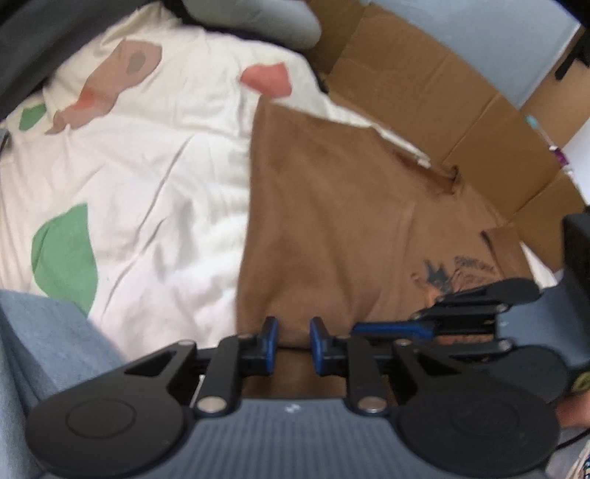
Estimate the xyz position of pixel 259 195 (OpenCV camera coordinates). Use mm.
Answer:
(-24, -48, 201)

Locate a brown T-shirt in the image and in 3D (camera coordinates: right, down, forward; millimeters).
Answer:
(332, 220), at (33, -31, 221)

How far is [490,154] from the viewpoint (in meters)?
0.415

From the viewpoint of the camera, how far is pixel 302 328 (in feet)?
0.539

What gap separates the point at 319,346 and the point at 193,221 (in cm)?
13.1

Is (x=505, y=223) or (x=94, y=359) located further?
(x=505, y=223)

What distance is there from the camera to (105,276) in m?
0.135

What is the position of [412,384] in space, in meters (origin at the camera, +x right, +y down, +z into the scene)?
(0.035, 0.036, 0.067)

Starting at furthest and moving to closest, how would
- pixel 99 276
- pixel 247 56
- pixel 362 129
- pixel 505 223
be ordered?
1. pixel 505 223
2. pixel 362 129
3. pixel 247 56
4. pixel 99 276

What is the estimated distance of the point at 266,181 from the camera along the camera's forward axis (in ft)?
0.676

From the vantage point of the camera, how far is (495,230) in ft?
1.229

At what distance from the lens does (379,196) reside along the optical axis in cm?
26.5

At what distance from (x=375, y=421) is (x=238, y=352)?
54 millimetres

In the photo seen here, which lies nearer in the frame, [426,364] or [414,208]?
[426,364]

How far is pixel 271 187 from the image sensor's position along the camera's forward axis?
0.679 ft

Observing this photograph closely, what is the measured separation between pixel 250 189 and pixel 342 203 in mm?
83

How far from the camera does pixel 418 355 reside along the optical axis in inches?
3.34

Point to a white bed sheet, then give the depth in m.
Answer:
[147,165], 0.181 m

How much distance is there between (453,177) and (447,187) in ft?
0.167
